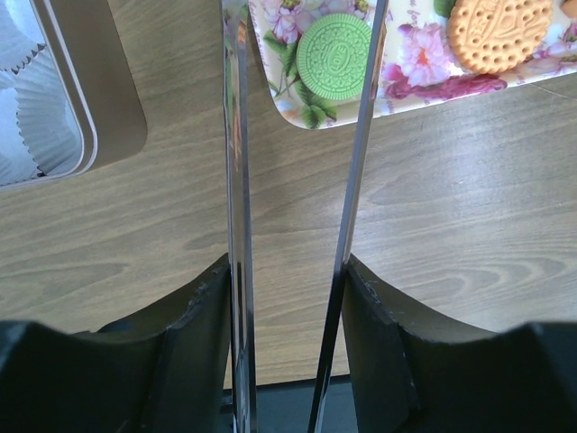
<question>Give me the fingertip distance to the floral tray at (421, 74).</question>
<answer>approximately 134 millimeters</answer>
